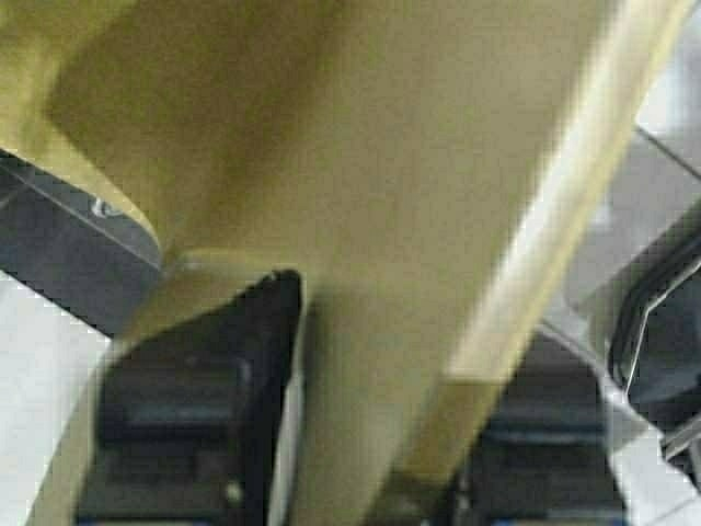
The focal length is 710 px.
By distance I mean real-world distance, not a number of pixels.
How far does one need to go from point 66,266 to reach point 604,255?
71.8cm

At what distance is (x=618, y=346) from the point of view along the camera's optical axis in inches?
37.56

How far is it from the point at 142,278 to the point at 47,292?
5.32 inches

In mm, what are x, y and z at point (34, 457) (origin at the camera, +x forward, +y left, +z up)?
(786, 384, -235)

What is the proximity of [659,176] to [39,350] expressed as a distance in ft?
2.538

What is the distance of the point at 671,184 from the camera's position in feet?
2.718

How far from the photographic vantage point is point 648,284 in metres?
0.903

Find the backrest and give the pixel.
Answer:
(382, 197)

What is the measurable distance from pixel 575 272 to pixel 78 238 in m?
0.684

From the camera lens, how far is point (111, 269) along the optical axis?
1.023 metres

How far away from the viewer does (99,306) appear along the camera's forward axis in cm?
97.5

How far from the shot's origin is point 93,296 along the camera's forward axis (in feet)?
3.209

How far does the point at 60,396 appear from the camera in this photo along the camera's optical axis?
0.853 metres

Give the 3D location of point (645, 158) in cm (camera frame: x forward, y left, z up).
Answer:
(82.0, -30.4, 10.1)

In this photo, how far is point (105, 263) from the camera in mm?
1021
